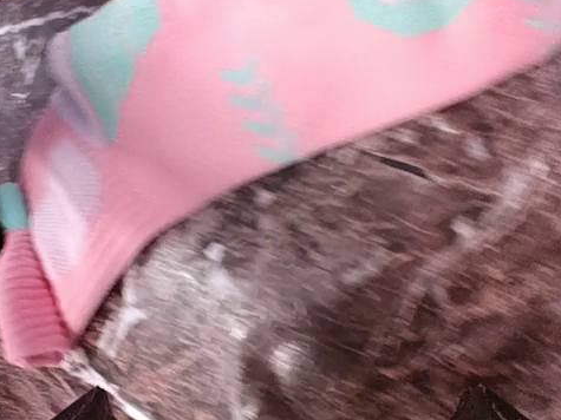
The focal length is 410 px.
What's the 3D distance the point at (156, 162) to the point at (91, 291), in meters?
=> 0.057
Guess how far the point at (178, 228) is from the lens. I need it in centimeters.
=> 13.8
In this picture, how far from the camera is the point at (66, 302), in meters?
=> 0.144
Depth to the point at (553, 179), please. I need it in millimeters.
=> 94
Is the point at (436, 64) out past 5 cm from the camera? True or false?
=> True
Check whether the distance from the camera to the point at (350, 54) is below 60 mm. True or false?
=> False
